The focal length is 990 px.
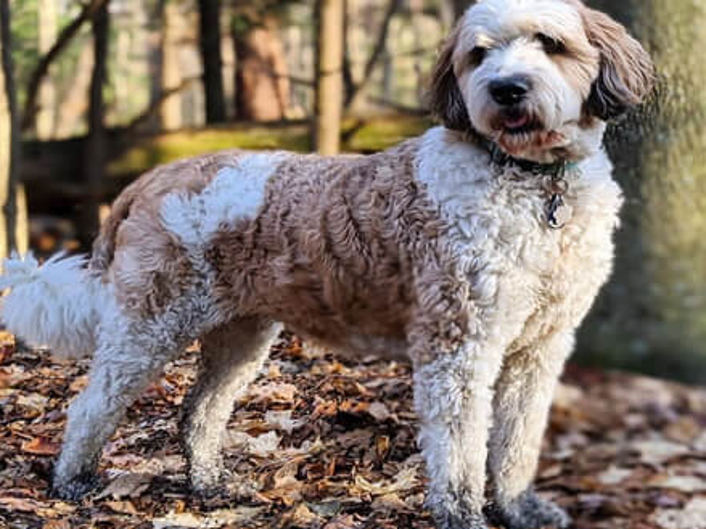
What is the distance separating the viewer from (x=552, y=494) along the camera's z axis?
5155mm

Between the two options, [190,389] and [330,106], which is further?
[330,106]

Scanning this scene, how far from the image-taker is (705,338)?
635 centimetres

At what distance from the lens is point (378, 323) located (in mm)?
3449

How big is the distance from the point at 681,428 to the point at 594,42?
3.83 m

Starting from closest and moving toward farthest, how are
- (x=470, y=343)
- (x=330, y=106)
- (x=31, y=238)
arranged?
1. (x=470, y=343)
2. (x=31, y=238)
3. (x=330, y=106)

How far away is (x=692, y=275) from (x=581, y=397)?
3.52 feet

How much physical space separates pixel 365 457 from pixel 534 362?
771 mm

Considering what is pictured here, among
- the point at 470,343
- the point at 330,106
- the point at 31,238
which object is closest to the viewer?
the point at 470,343

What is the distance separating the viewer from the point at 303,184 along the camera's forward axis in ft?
11.4

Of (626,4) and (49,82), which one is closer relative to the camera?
(49,82)

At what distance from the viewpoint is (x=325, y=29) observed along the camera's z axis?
16.9 feet

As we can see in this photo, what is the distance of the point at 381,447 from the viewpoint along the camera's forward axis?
3.54 meters

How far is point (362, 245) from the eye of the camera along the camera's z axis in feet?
11.0

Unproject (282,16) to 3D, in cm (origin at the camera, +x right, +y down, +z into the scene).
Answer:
(-43, -152, 605)

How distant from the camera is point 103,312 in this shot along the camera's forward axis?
11.3 ft

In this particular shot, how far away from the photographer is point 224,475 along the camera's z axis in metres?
3.27

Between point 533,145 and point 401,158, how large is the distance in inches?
19.5

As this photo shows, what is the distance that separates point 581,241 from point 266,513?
4.53ft

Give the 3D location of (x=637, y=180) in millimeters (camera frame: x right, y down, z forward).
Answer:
(1546, -454, 5400)

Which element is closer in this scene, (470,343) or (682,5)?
(470,343)

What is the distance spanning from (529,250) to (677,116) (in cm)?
229

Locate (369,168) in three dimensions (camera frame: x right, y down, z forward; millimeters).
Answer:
(56, -334, 3433)
